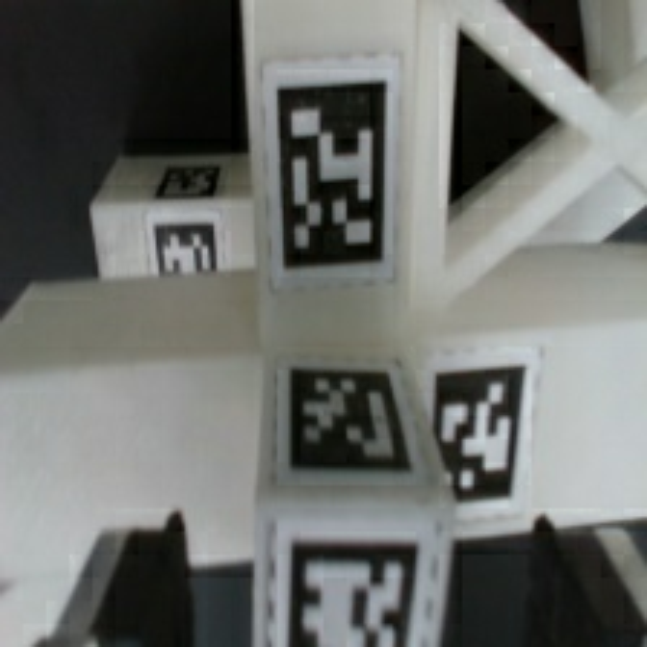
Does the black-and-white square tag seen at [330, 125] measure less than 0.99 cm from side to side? No.
